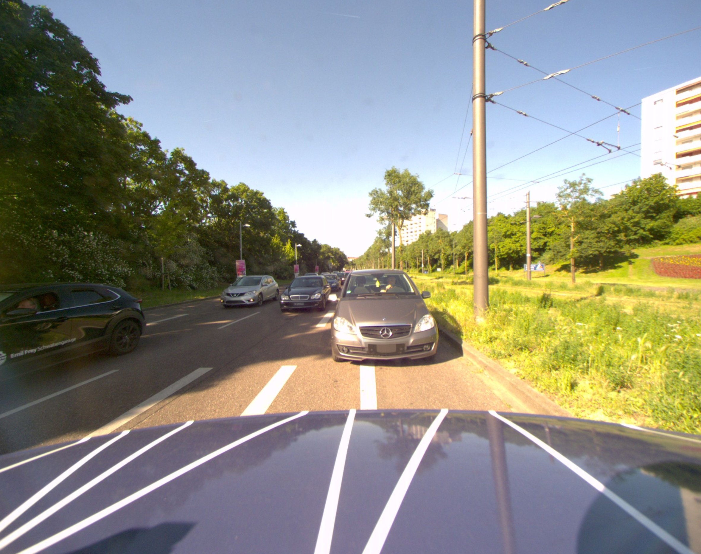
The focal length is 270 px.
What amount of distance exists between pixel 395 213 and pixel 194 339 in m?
13.8

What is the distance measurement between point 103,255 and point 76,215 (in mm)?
3126

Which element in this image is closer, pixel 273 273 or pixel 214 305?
pixel 214 305

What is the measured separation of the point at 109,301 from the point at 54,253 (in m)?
12.8

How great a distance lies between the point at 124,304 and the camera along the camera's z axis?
19.2ft

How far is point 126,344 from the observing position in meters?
5.69

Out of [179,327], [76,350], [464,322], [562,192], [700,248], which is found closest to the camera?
[76,350]

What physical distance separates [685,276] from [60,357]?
43.6 meters

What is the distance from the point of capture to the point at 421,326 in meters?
4.33

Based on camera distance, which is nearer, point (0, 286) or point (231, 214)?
point (0, 286)

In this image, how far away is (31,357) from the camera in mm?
4012

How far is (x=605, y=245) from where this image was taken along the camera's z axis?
3165 centimetres

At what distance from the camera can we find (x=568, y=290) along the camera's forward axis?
52.0ft

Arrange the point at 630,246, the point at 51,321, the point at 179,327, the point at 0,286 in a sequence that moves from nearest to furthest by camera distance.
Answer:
the point at 51,321 < the point at 179,327 < the point at 0,286 < the point at 630,246

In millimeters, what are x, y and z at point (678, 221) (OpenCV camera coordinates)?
(42611, -7151, 34634)

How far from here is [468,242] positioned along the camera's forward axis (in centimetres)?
3681

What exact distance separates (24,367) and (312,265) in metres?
76.1

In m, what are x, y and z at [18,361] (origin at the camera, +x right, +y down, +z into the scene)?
(-4.73, 1.21, 3.94)

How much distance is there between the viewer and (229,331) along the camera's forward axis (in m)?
8.07

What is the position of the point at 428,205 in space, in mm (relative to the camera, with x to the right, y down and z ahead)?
(4898, -4457, 16896)

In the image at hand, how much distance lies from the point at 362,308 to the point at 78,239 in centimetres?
1989

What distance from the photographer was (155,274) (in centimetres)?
2012

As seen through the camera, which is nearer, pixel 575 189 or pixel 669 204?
pixel 575 189
